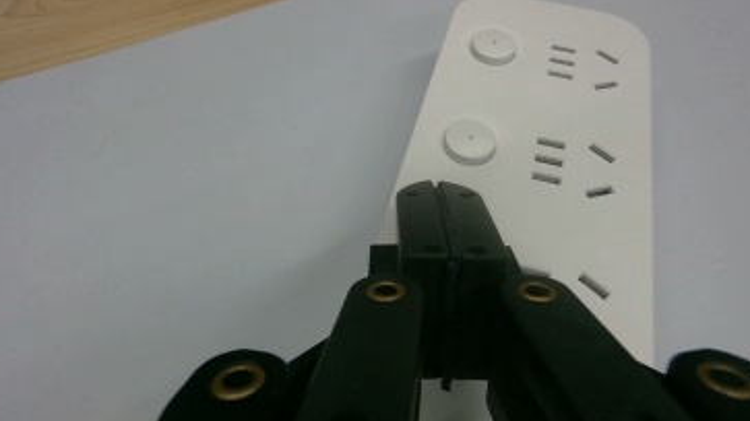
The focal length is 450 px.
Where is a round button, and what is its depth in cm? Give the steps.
Location: (494, 48)
Edges: (472, 47), (515, 47)
Span in pixels = 515 - 472 = 43 px
Actual span: about 1.4 cm
Distance = focal length * actual span / span in pixels = 450 * 1.4 / 43 = 14.7 cm
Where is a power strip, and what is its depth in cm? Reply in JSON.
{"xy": [534, 126], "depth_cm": 12.9}
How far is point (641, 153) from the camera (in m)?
0.126
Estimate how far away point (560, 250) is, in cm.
11.0
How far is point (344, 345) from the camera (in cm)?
6.3
